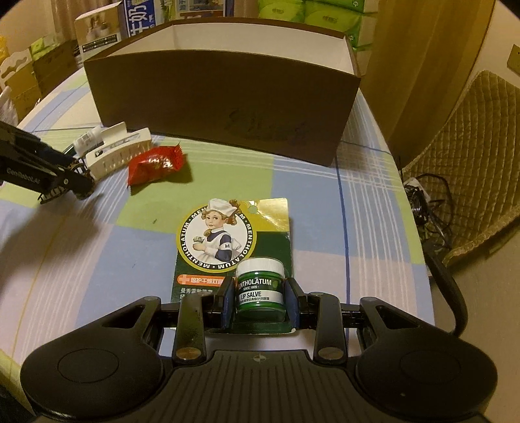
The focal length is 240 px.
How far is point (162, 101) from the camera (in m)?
0.249
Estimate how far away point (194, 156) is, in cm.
27.1
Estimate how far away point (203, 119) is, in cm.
26.1
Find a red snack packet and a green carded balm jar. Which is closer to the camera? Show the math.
Red snack packet: at (156, 163), depth ≈ 23.1 cm
Green carded balm jar: at (260, 276), depth ≈ 13.6 cm
Comparison: 13.6 < 23.1
Closer to the camera: green carded balm jar
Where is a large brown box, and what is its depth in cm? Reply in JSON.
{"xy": [275, 87], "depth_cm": 20.6}
